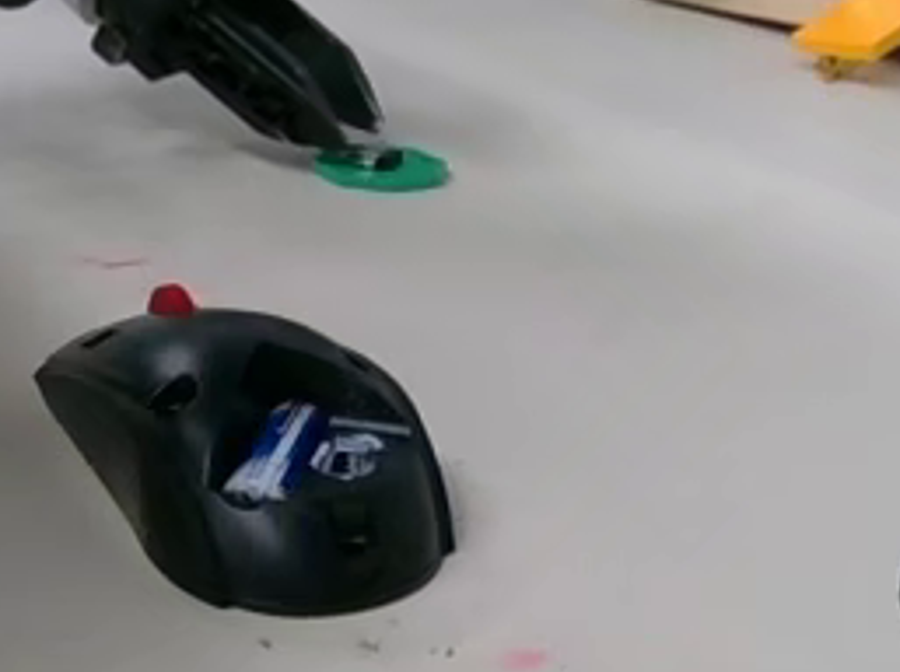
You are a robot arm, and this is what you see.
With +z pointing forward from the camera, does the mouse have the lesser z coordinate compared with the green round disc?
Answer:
yes
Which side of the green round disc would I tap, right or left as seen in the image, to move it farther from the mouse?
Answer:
left
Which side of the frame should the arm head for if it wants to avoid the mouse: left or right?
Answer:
right
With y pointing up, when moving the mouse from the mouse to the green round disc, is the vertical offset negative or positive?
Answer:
positive
